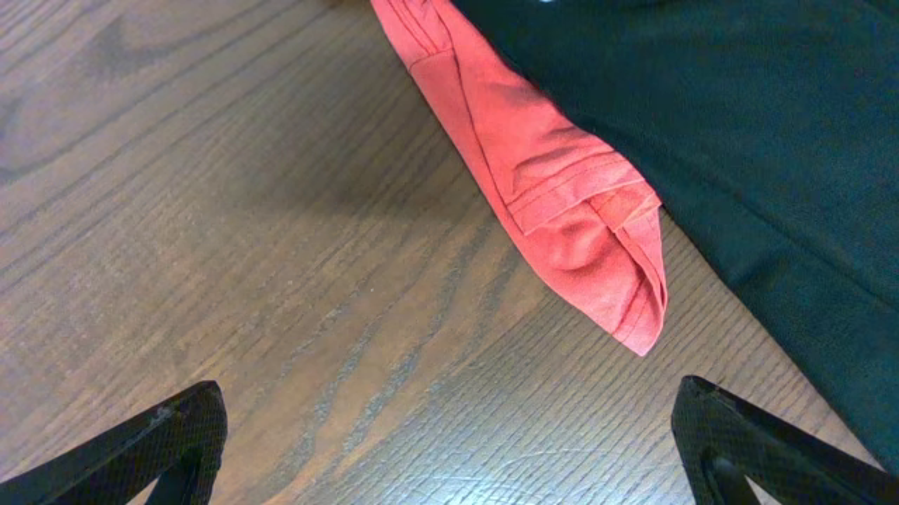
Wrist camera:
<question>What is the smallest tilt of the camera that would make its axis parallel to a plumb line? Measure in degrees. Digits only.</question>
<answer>8</answer>
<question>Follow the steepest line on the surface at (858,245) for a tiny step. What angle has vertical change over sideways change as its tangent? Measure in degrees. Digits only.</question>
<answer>0</answer>
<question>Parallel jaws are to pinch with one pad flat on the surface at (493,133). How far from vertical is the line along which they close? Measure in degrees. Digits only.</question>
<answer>17</answer>
